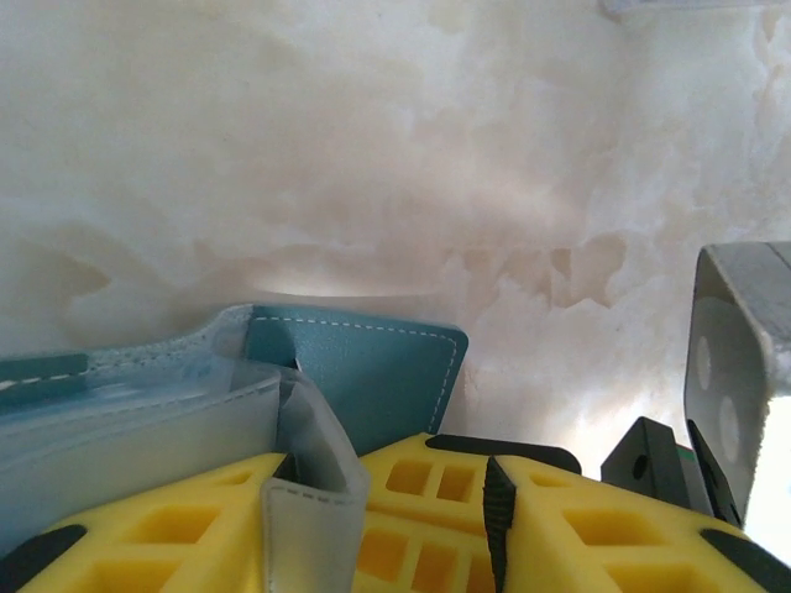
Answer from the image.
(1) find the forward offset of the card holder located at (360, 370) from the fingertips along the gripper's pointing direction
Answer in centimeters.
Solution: 3.3 cm
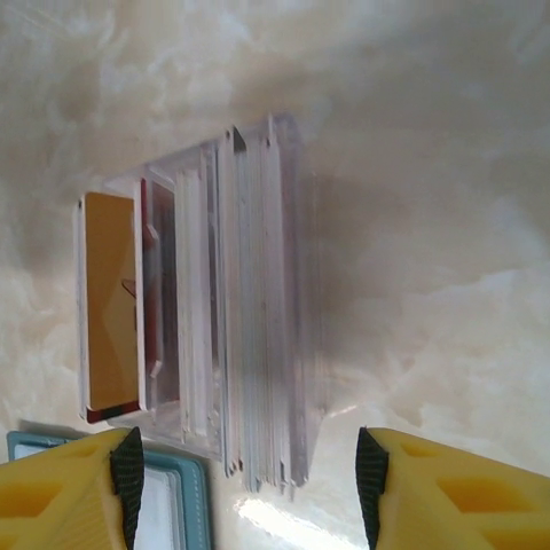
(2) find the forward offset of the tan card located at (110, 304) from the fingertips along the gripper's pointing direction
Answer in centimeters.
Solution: 9.1 cm
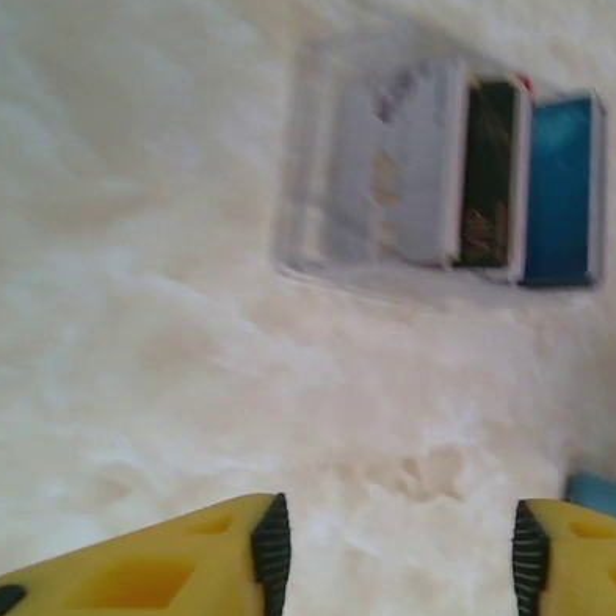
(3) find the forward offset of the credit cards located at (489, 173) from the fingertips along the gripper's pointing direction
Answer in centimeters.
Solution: 19.0 cm
